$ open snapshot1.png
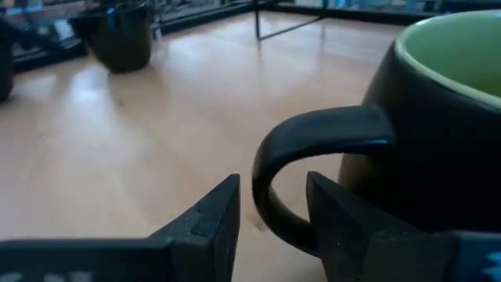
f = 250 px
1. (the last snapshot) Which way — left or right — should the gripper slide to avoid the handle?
Left.
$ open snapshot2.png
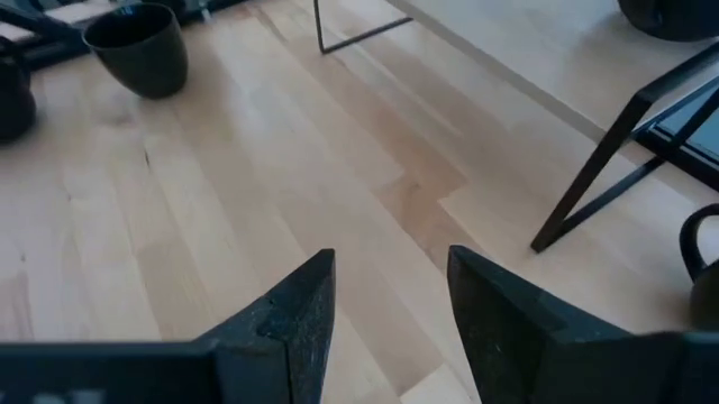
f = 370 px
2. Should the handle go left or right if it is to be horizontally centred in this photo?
Left.
